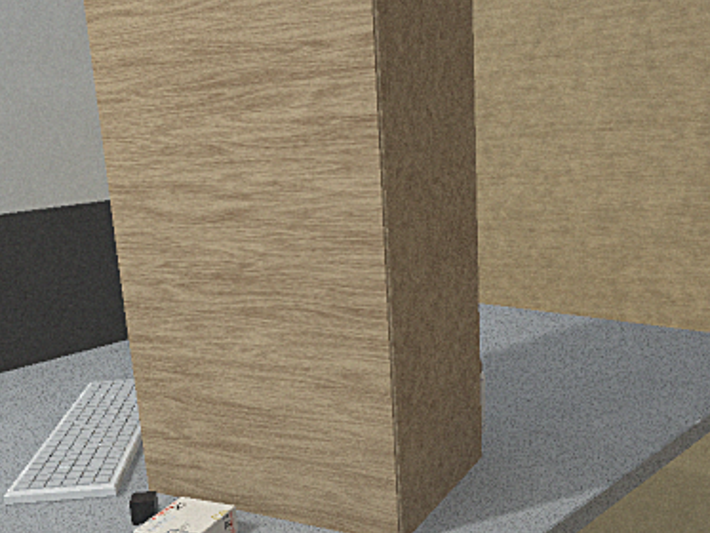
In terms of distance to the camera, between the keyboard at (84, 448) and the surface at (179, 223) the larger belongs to the keyboard at (84, 448).
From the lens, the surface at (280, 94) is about 77.3 cm away.
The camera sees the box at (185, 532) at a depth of 78.9 cm.
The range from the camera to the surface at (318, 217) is 77.8 cm.
